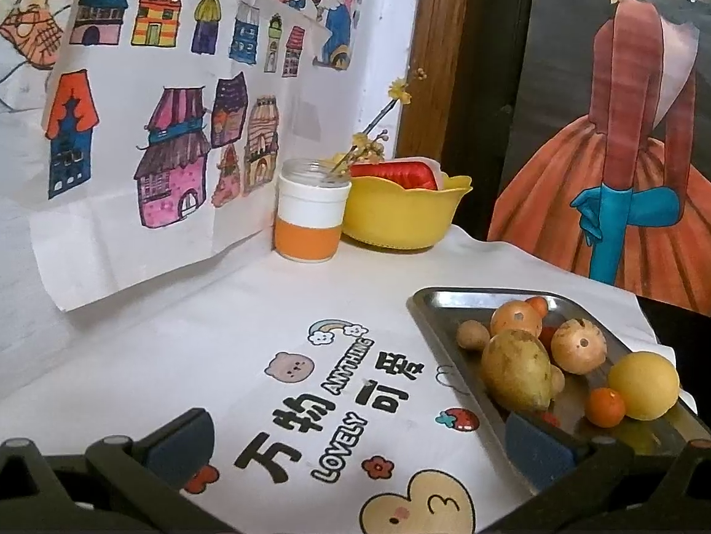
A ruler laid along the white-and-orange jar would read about 4.8 in.
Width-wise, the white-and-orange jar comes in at 3.0 in.
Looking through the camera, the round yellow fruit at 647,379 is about 12.0 in away.
